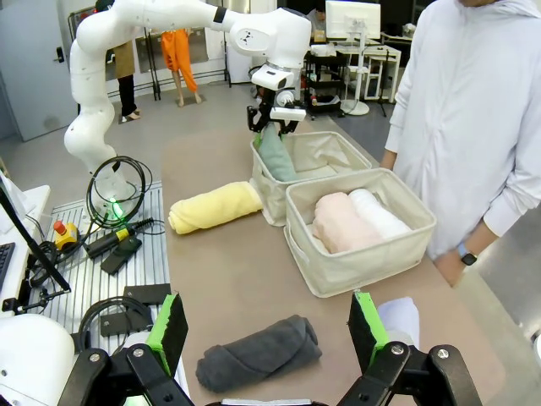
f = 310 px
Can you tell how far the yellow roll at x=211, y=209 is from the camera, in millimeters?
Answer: 732 millimeters.
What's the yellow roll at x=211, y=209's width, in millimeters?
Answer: 84 millimeters.
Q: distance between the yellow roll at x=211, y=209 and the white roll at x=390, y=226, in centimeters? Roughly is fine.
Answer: 42 centimeters.
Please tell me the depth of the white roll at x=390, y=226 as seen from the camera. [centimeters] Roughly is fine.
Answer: 65 centimeters.
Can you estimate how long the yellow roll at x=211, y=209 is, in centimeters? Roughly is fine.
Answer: 23 centimeters.
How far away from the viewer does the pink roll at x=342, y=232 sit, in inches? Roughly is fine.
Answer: 25 inches.
